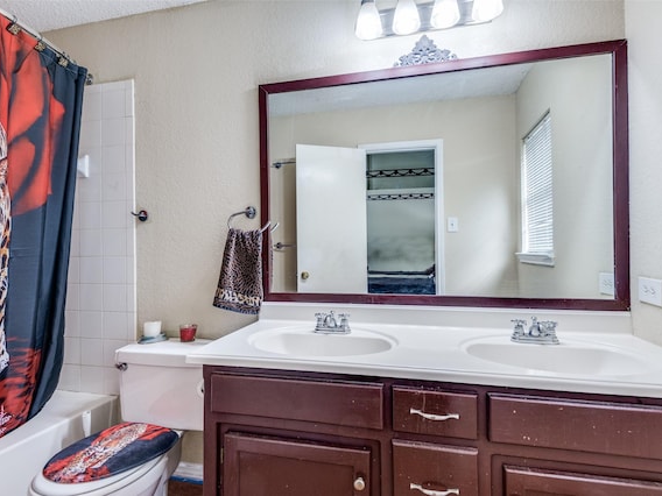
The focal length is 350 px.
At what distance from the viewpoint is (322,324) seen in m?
1.44

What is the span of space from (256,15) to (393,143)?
892mm

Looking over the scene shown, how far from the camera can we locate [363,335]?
4.52ft

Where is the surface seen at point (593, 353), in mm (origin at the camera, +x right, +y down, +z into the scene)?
(884, 355, 1181)

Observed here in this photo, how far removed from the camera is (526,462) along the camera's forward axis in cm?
89

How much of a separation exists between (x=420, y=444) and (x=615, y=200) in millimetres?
1124

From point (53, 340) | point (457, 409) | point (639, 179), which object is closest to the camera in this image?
point (457, 409)

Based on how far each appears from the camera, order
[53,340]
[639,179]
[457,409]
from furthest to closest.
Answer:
[53,340] > [639,179] > [457,409]

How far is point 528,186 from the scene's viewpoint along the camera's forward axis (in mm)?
1388

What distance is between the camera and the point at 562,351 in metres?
1.21

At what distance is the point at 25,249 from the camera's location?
57.9 inches

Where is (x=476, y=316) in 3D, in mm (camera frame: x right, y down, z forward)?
(582, 273, 1411)

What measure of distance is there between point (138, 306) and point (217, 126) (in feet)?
3.23

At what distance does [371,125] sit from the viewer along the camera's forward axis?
60.9 inches

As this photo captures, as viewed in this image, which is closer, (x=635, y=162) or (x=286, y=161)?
(x=635, y=162)

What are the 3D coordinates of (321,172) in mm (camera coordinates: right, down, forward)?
(-44, -342, 1606)

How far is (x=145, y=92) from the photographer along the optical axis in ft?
5.86

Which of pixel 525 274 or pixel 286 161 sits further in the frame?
pixel 286 161

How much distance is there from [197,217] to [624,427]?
5.59 ft

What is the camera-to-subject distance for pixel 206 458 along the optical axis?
111cm

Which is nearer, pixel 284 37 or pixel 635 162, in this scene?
pixel 635 162

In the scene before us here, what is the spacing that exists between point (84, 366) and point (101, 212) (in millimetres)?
798

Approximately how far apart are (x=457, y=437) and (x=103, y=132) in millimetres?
2063
